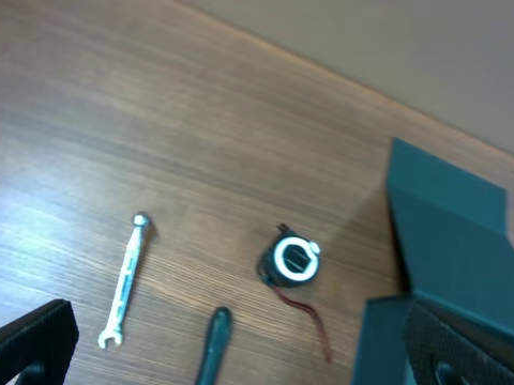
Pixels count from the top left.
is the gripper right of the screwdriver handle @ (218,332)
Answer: yes
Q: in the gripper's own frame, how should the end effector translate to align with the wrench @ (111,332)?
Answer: 11.9 cm to the left; 18.2 cm down
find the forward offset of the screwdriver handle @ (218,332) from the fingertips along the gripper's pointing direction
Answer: around 16.9 cm
